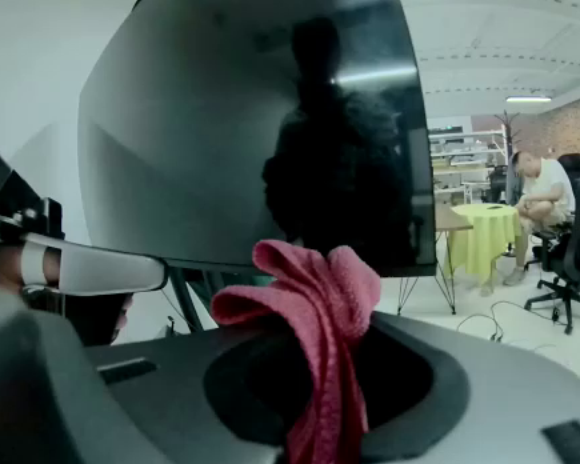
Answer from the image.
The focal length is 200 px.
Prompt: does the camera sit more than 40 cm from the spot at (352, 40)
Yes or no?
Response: no

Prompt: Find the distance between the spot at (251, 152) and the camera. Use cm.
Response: 25.3

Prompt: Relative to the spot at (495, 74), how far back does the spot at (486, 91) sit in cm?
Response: 64.2

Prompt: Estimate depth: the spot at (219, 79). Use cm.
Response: 25.7

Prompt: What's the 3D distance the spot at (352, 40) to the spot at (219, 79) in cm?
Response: 20.2

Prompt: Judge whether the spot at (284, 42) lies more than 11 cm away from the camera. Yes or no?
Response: yes

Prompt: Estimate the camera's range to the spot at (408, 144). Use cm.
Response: 16.1

